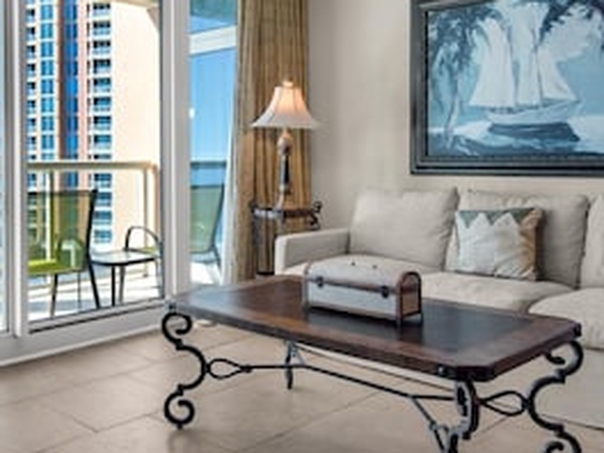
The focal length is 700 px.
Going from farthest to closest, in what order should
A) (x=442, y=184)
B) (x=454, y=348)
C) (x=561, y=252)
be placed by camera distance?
(x=442, y=184), (x=561, y=252), (x=454, y=348)

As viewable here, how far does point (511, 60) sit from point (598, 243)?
1.14 metres

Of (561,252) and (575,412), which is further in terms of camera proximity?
(561,252)

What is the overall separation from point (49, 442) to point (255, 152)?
2.57 metres

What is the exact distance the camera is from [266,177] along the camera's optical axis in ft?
15.7

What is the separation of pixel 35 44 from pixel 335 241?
2.09 meters

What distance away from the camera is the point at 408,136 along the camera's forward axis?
15.2ft

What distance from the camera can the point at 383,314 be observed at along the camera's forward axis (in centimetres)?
245

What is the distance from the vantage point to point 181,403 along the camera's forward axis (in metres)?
2.79

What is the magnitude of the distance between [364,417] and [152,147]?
236cm

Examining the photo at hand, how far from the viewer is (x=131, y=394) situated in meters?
3.14

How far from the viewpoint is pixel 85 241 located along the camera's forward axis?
420 centimetres

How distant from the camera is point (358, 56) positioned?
4.83 m

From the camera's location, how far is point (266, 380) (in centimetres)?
341

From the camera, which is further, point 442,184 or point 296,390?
point 442,184

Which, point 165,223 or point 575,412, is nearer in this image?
point 575,412

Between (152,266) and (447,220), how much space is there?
1842 millimetres

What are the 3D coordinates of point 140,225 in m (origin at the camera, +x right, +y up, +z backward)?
(-1.10, 0.01, -4.67)

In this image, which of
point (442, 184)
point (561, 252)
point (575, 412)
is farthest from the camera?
point (442, 184)

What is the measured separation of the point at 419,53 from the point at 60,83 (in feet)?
7.30

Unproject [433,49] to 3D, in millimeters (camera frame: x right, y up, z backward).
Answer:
(766, 1085, -4465)

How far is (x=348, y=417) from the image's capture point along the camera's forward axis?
300 centimetres

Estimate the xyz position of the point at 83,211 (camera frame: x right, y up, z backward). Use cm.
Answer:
(-134, 9, -416)
